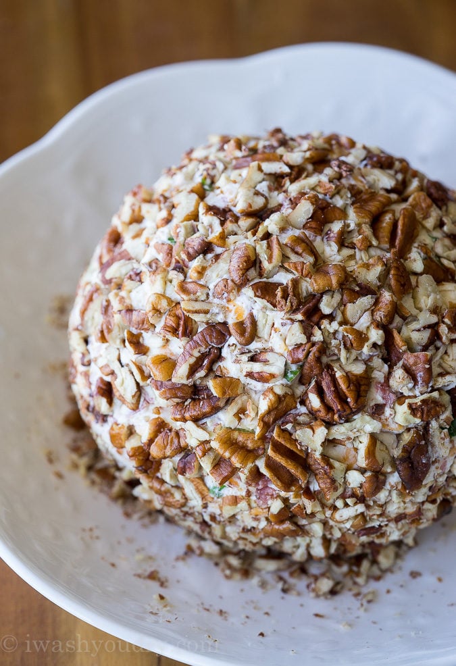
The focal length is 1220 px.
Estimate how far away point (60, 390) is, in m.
0.397
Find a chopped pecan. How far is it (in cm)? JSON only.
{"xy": [286, 461], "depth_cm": 31.6}
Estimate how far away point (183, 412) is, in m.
0.324
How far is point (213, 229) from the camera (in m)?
0.331
